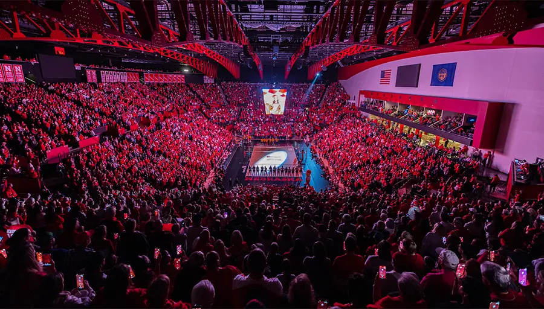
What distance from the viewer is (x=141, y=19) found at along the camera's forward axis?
5.94 meters

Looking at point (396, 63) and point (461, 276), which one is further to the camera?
point (396, 63)

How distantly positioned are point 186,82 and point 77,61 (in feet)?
52.1

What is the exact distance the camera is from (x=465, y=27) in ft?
22.0

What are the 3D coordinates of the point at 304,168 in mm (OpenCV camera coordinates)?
(2714, 1141, 22062)

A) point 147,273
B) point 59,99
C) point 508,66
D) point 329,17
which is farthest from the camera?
point 59,99

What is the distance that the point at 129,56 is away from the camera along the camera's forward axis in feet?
92.6

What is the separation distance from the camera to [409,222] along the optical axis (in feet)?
18.7

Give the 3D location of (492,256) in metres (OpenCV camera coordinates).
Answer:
(3.13, 1.45, 3.73)

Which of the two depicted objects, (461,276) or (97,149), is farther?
(97,149)

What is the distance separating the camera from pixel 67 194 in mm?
11258

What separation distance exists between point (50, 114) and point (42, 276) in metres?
16.0

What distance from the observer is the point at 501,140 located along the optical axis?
13461 mm

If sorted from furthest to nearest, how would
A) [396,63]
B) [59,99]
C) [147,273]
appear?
1. [396,63]
2. [59,99]
3. [147,273]

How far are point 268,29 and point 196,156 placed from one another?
10.7 meters

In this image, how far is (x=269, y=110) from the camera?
35625mm

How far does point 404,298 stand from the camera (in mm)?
2508

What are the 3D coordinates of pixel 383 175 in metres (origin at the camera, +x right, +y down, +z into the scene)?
(6.72, 1.26, 15.85)

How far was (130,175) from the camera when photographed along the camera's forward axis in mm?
13914

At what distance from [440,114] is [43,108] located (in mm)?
26724

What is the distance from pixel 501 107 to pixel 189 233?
631 inches

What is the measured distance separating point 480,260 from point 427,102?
18.0 meters

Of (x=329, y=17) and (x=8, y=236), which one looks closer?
(x=8, y=236)
